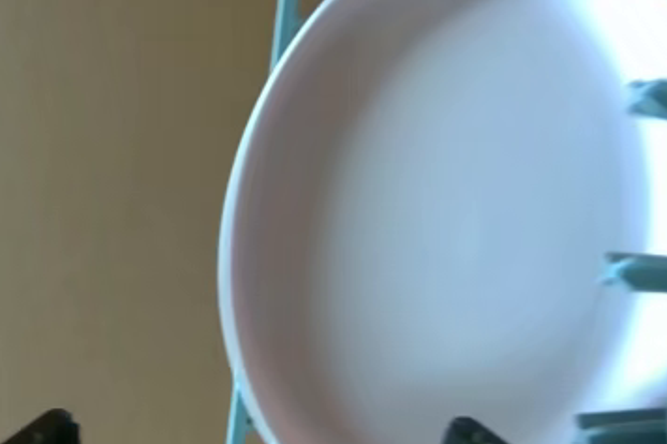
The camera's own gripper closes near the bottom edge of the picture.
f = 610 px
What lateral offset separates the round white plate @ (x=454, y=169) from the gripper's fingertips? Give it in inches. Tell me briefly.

Roughly 2.8 inches right.

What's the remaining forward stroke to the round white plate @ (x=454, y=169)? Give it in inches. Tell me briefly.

Roughly 5.5 inches ahead of the tips.

